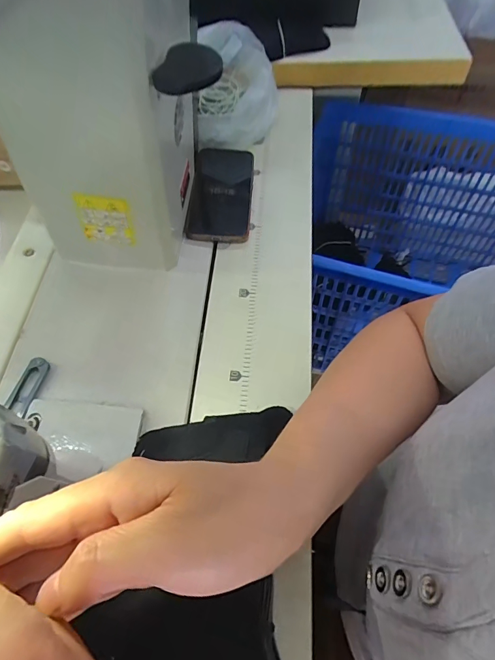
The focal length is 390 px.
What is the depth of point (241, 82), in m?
0.485
